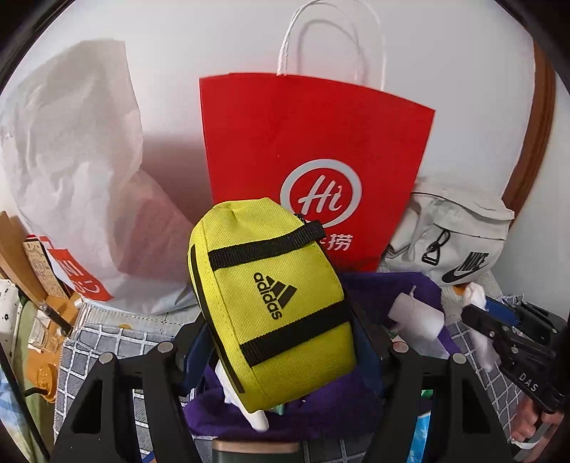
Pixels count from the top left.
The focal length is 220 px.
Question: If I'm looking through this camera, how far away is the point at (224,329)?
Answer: approximately 8.7 centimetres

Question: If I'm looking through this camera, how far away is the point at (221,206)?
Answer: approximately 12.0 centimetres

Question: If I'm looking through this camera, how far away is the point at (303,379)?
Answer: approximately 8.5 centimetres

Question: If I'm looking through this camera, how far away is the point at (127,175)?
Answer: approximately 14.3 centimetres

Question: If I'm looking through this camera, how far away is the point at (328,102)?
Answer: approximately 15.1 centimetres

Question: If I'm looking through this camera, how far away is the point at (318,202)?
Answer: approximately 22.2 centimetres

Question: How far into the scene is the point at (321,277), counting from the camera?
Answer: approximately 10.9 centimetres

